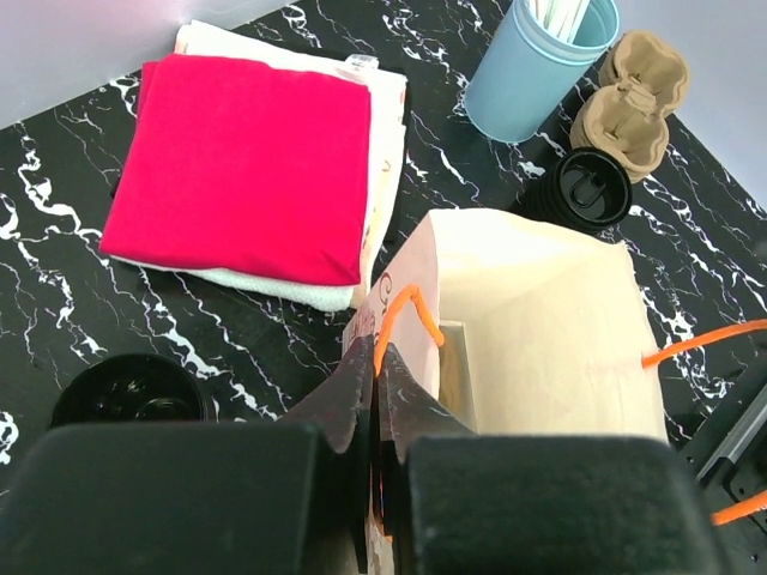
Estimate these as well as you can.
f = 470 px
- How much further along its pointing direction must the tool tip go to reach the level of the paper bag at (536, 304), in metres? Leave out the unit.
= 0.101
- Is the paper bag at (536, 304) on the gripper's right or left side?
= right
